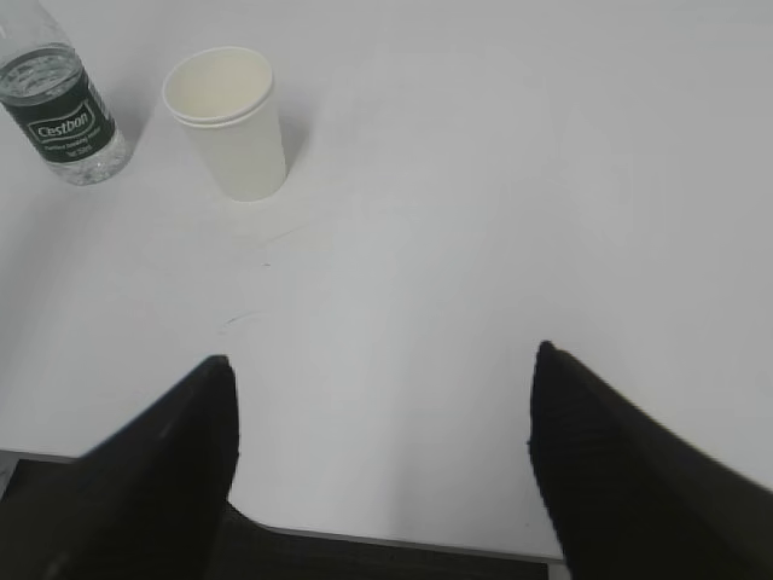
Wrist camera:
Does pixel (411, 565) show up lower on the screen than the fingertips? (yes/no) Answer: Yes.
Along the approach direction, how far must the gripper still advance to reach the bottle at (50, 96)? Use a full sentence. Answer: The along-axis distance from the fingertips to the bottle at (50, 96) works out to 31.3 centimetres.
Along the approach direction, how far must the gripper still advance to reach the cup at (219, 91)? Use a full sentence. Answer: The along-axis distance from the fingertips to the cup at (219, 91) works out to 32.5 centimetres.
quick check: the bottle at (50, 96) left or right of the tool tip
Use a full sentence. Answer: The bottle at (50, 96) is positioned to the gripper's left.
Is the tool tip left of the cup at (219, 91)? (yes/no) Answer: no
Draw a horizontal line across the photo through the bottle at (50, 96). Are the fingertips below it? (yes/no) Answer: Yes.
